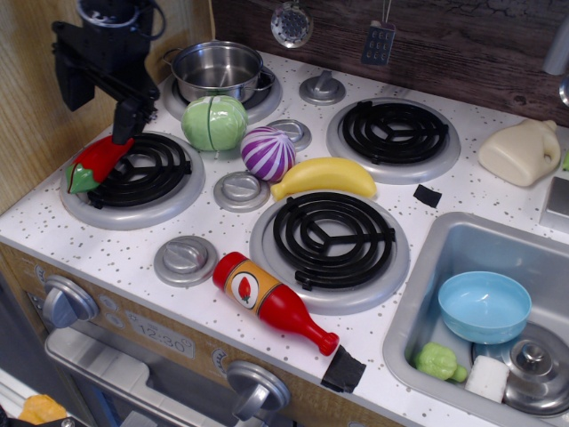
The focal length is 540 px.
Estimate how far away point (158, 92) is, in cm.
40.4
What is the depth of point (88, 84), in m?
0.453
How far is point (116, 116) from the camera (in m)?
0.419
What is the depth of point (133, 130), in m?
0.449
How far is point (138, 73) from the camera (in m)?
0.409
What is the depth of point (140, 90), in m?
0.399
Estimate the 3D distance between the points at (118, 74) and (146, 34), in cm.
3.7
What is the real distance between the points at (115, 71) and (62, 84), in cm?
6.0
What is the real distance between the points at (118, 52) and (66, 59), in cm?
5.4
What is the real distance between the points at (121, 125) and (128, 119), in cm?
1.3
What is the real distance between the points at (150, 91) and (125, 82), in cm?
1.9
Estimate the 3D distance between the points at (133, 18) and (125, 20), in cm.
0.6
